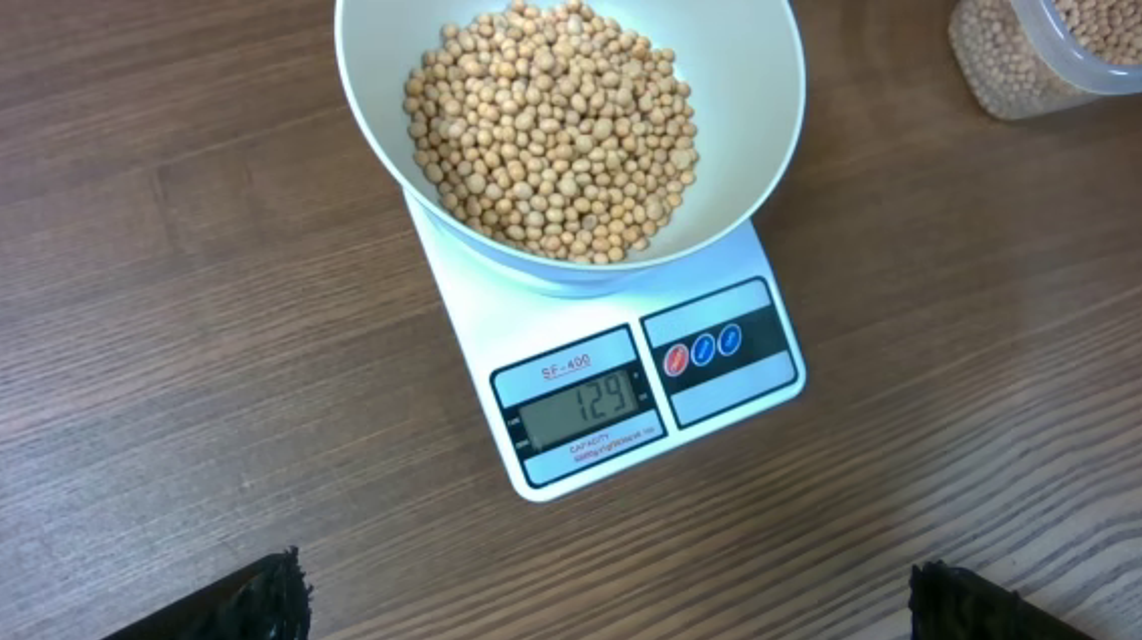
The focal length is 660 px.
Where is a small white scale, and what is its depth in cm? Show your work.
Pixel: (621, 371)
Endpoints: (464, 353), (759, 245)
Apparent span = √((759 - 464)² + (353 - 245)²) = 314 px
Physical span ≈ 14.9 cm
Depth = focal length × physical span / apparent span = 660 × 14.9 / 314 = 31.3 cm
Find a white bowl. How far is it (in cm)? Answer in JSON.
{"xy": [734, 39], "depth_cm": 27.4}
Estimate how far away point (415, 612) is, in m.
0.282
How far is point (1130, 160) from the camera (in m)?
0.409
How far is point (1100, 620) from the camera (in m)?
0.350
